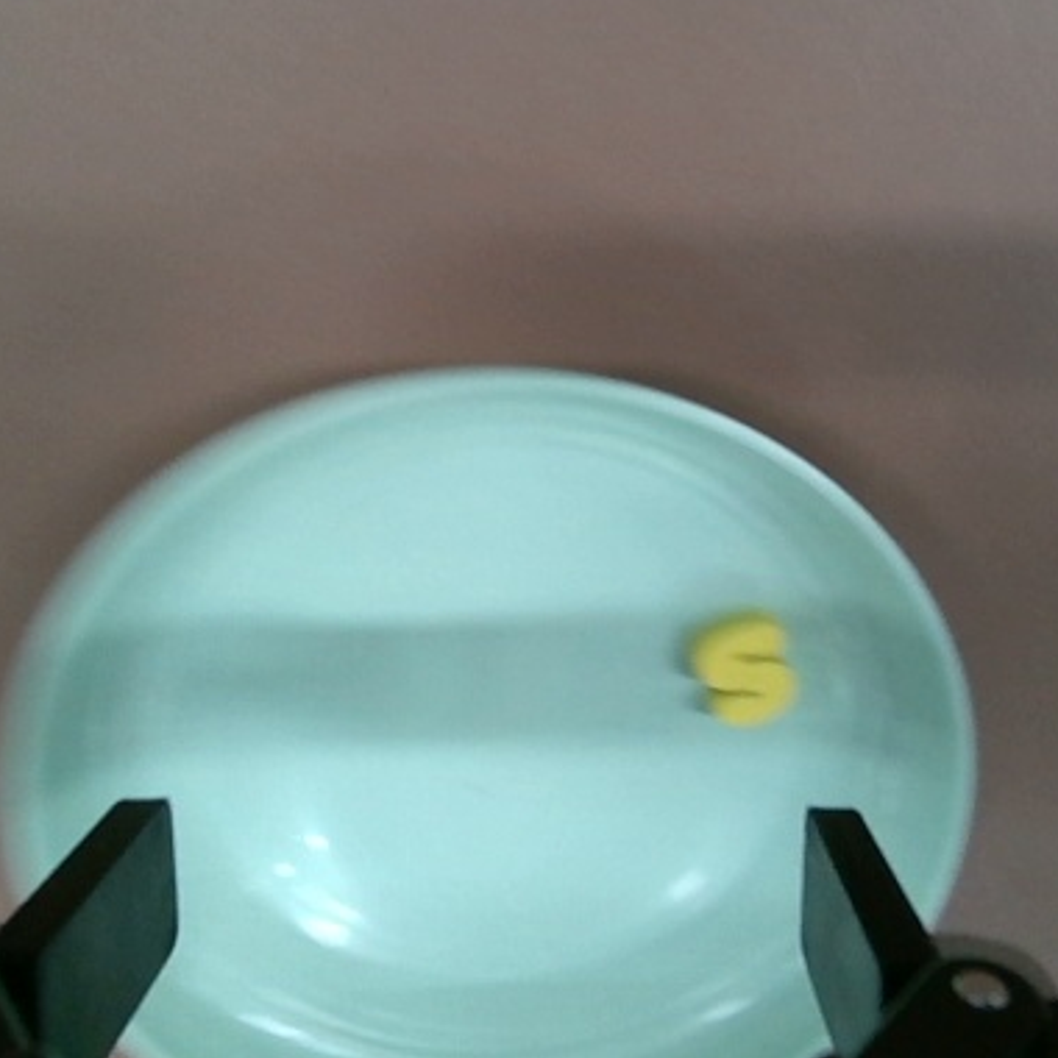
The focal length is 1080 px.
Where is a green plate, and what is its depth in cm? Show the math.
Pixel: (385, 630)
Endpoints: (4, 736), (970, 736)
Span in pixels = 970 - 4 = 966 px
True span ≈ 19.7 cm
Distance = focal length × true span / span in pixels = 1080 × 19.7 / 966 = 22.0 cm
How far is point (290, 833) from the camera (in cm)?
24.4
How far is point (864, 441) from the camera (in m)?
0.230
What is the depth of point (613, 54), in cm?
20.1
